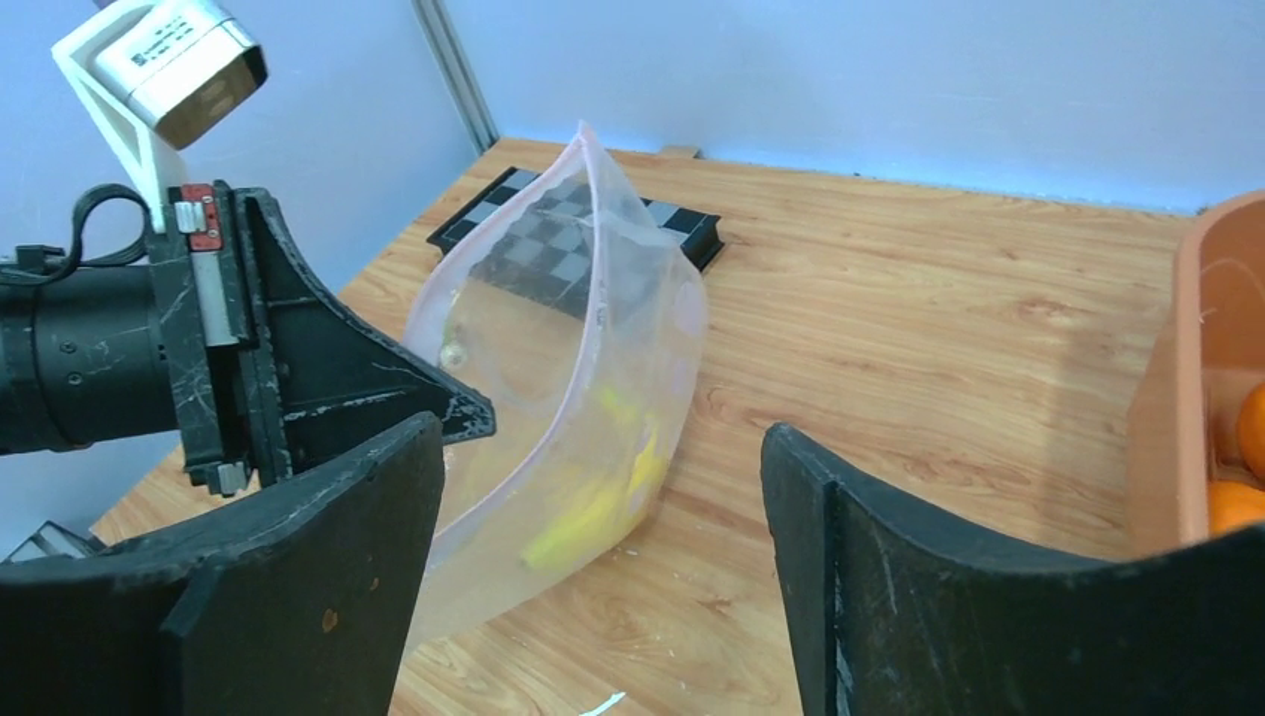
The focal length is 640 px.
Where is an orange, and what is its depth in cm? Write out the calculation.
Position in the image: (1249, 425)
Opposite edges: (1250, 393), (1250, 470)
Size in pixels = 470 - 393 = 77 px
True size ≈ 4.7 cm
Depth = focal length * true size / size in pixels = 640 * 4.7 / 77 = 39.1 cm
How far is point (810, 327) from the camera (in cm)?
58.8
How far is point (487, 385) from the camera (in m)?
0.272
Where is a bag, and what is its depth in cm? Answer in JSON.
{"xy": [507, 312], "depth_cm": 26.8}
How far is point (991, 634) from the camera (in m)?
0.055
